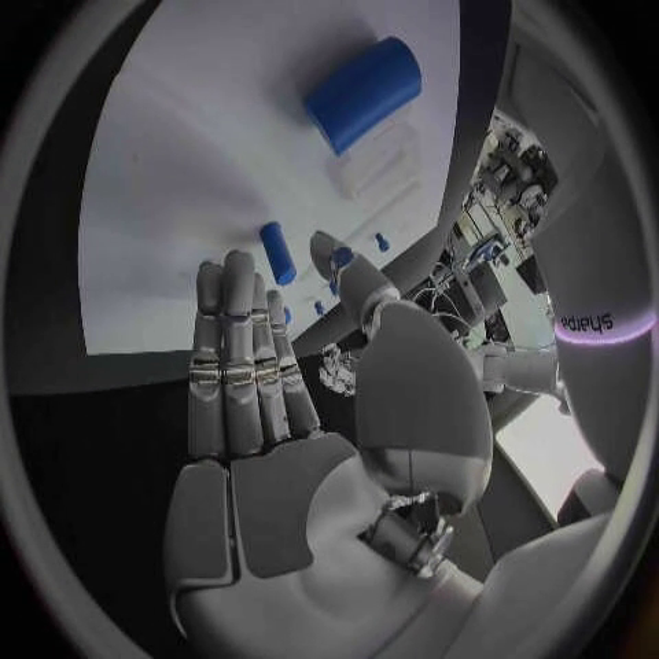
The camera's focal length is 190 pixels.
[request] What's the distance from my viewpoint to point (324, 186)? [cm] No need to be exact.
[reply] 13
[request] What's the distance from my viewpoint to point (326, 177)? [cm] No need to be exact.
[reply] 13
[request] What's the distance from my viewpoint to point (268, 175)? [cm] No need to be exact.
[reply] 10
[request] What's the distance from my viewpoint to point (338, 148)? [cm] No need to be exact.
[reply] 8
